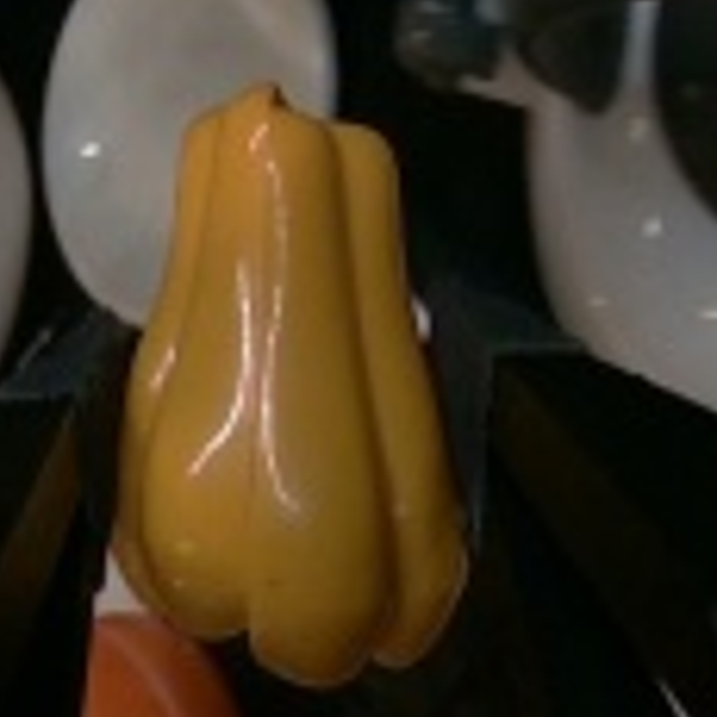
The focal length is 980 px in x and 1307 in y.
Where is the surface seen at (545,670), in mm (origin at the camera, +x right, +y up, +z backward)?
(21, -26, -118)

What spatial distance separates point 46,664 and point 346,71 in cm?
20.3

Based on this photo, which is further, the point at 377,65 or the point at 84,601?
the point at 377,65

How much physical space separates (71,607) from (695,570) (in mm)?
70

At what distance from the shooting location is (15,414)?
0.106 meters

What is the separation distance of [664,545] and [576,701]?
3.5 cm

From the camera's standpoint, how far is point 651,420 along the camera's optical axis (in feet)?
0.338

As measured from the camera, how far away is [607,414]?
0.105 m

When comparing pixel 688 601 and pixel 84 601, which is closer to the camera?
pixel 688 601

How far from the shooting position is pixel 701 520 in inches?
3.45

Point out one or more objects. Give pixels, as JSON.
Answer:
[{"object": "squash", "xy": [277, 377]}]

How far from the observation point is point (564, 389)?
0.111m

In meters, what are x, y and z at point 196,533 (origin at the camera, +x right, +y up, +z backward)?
(-0.019, -0.015, -0.116)

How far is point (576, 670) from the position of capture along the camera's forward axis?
0.118 meters

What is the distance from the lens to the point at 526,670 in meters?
0.118

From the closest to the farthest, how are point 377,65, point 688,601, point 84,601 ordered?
1. point 688,601
2. point 84,601
3. point 377,65

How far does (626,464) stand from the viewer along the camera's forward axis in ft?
0.316

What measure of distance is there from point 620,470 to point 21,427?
0.061 meters
